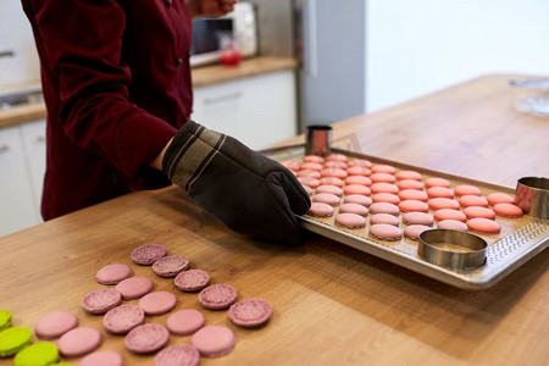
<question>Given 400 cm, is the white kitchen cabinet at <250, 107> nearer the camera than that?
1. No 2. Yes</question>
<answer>2</answer>
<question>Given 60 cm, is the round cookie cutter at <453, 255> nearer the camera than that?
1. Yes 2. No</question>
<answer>2</answer>
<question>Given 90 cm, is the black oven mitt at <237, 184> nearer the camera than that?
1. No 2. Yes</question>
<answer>1</answer>
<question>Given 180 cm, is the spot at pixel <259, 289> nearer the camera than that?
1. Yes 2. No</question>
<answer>1</answer>
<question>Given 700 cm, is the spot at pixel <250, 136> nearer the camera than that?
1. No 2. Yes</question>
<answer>2</answer>
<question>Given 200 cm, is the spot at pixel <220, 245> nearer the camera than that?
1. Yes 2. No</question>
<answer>1</answer>
